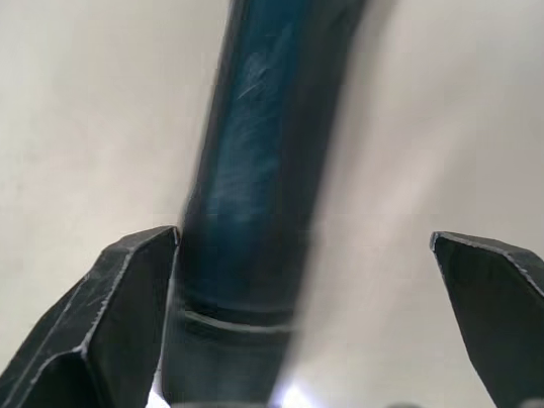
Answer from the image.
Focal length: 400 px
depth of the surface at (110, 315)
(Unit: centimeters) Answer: 6 cm
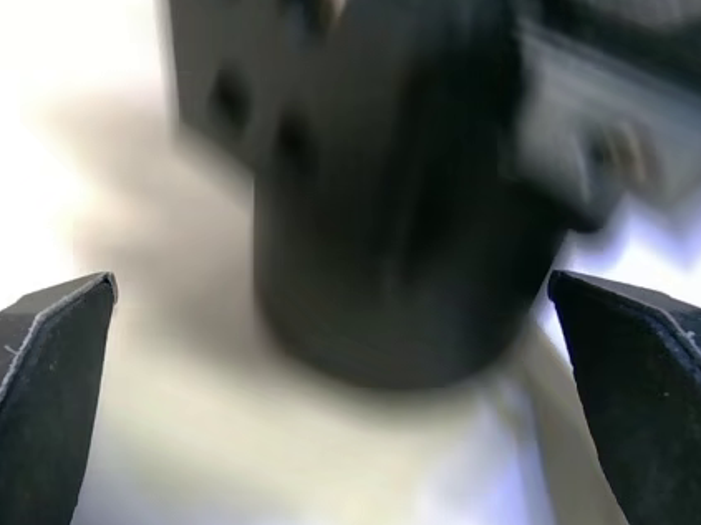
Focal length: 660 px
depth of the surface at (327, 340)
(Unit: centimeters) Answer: 10 cm
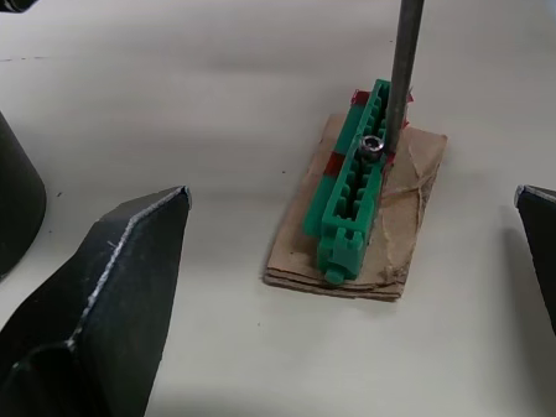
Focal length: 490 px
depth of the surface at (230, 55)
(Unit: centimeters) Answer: 14 cm
